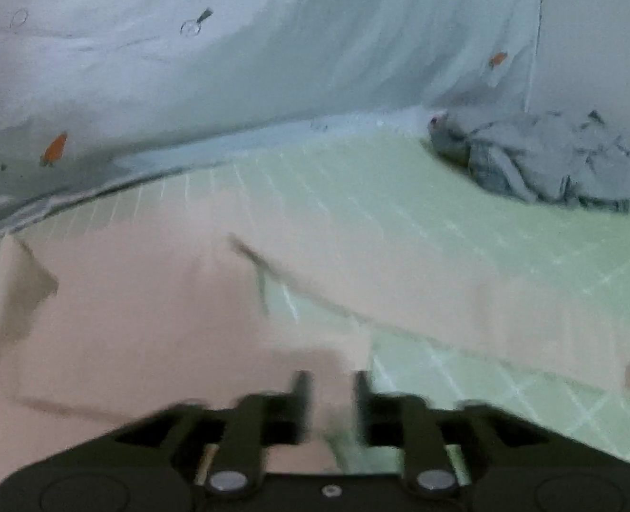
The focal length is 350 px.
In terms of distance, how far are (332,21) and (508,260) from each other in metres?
0.439

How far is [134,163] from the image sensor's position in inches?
19.46

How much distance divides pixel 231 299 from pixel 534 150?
1.411 feet

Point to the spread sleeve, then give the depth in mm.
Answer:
(470, 313), 246 mm

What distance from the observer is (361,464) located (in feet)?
0.526

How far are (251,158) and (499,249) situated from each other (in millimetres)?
388

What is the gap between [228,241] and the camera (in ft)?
1.126

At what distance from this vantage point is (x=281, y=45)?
0.463 m

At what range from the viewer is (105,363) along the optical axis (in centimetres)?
21.7

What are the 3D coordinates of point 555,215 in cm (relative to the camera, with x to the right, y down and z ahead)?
(30.2, -5.9, 37.1)

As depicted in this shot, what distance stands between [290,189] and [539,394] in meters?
0.352

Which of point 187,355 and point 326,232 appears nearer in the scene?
point 187,355

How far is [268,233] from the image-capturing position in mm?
352

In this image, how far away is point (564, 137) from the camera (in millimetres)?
415

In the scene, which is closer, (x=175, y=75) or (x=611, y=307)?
(x=611, y=307)

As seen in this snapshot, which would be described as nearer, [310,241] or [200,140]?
[310,241]

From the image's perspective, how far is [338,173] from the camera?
46.9 centimetres

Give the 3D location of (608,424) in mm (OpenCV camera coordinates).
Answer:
(193, 106, 151)
